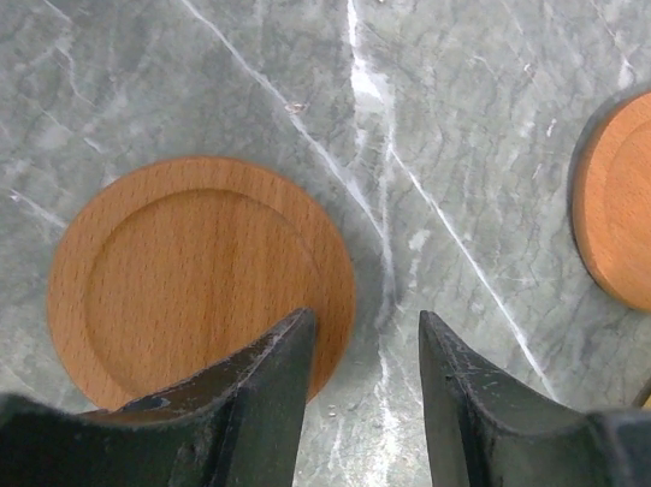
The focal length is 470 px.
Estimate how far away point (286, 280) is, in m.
0.15
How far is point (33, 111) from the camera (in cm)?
13.4
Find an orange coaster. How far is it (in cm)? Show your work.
Location: (194, 253)
Opposite edges: (49, 288), (352, 272)
Size in pixels = sqrt((352 - 49)**2 + (288 - 272)**2) = 303 px
Actual size ~ 8.9 cm
Depth = focal length * actual size / size in pixels = 470 * 8.9 / 303 = 13.8 cm
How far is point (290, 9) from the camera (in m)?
0.15
